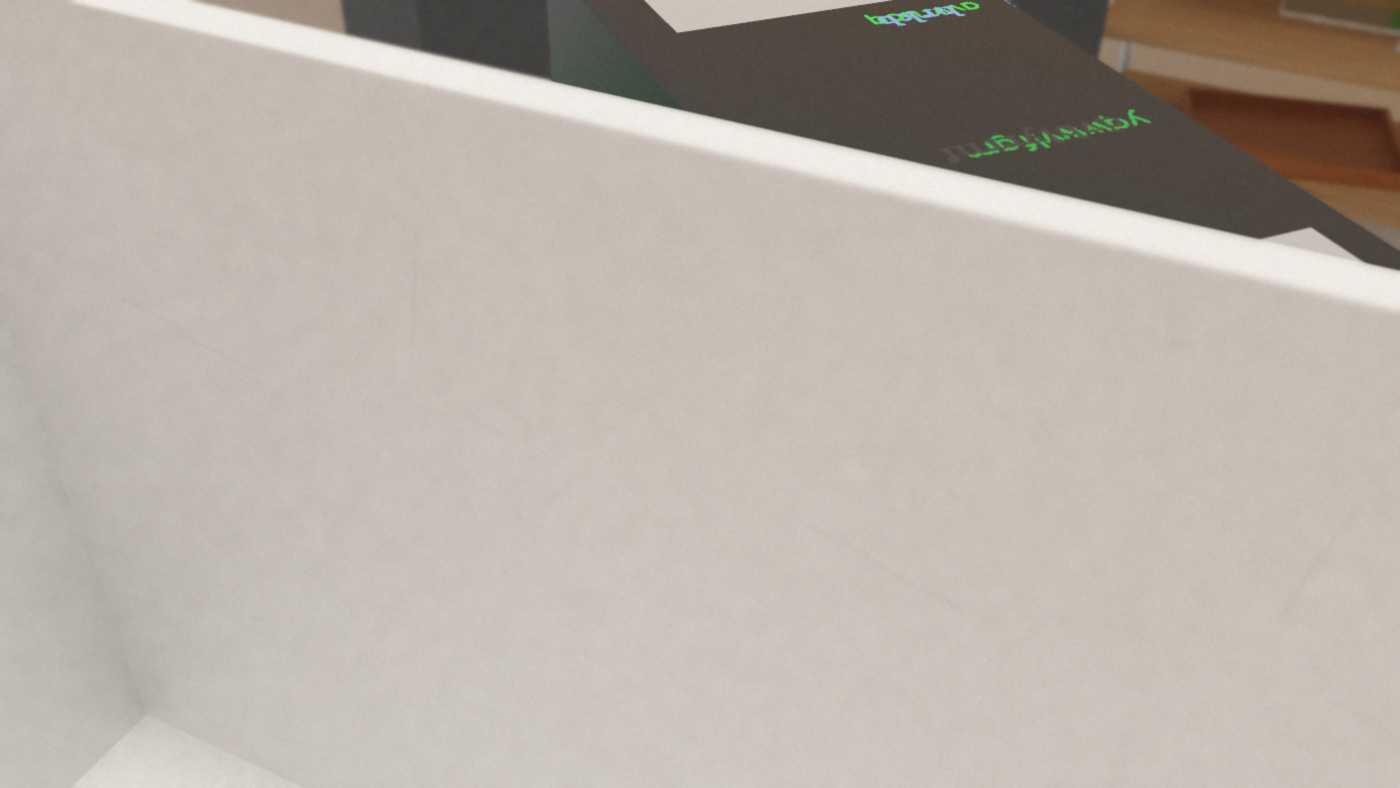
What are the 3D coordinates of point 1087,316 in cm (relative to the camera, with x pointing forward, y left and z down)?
(9.8, -2.8, -0.6)

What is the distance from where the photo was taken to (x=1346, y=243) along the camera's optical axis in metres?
0.19

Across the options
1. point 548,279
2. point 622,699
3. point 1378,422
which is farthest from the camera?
point 622,699

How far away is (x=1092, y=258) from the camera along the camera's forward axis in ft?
0.31

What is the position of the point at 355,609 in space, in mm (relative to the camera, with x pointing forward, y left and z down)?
(164, 42, 26)

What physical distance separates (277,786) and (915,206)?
143mm

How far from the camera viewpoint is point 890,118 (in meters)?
0.22

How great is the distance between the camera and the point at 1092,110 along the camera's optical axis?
22.4cm

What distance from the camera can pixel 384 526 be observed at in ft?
0.50

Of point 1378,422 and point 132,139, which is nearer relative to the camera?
point 1378,422

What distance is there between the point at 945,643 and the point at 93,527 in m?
0.12

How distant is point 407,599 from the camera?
0.16m

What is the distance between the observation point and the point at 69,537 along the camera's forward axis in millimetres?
183

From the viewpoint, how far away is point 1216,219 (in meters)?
0.20

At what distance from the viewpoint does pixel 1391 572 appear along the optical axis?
98mm

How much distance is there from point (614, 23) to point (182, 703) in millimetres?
139

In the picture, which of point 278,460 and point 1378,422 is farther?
point 278,460

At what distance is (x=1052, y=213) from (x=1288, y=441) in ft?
0.08

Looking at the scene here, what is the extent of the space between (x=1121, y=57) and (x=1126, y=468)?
2107mm

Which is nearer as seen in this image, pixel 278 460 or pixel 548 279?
pixel 548 279

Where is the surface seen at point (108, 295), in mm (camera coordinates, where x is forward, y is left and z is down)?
(151, 66, -11)

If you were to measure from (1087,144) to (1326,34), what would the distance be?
68.53 inches

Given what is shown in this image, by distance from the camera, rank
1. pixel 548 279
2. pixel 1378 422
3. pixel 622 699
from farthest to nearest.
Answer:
pixel 622 699 > pixel 548 279 > pixel 1378 422
